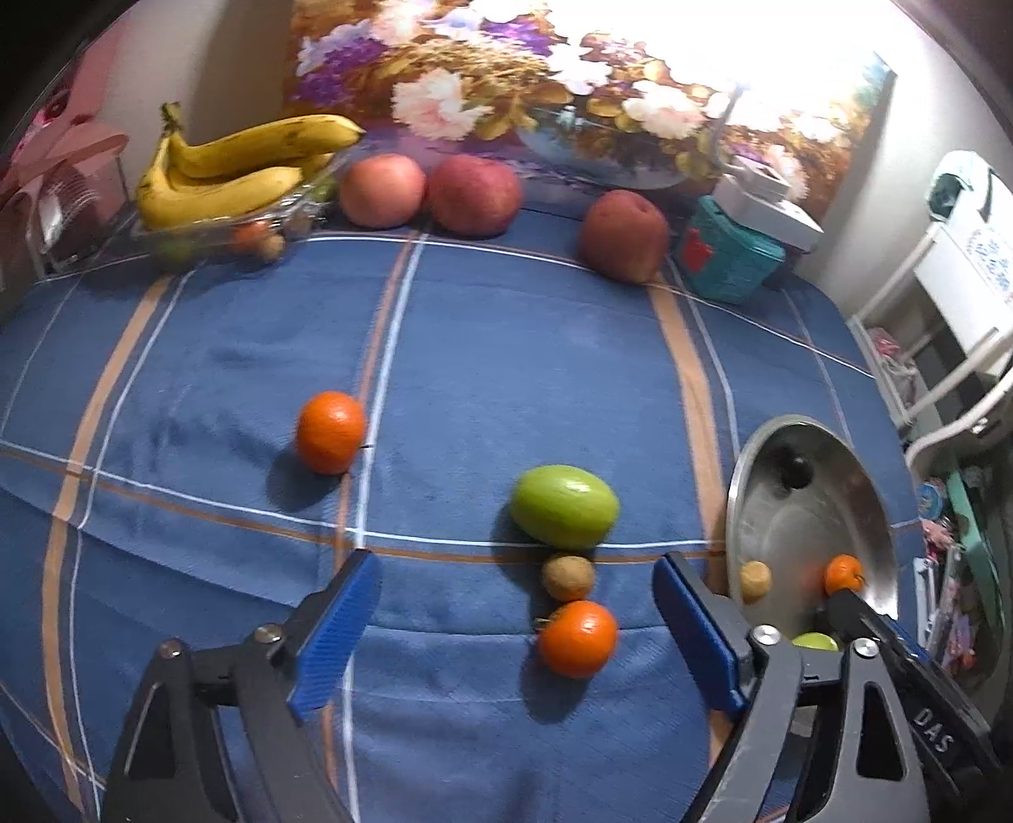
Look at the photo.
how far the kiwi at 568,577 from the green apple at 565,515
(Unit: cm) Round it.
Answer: 3 cm
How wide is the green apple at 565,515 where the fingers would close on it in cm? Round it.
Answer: 5 cm
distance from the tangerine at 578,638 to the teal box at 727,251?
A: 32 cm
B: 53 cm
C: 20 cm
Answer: A
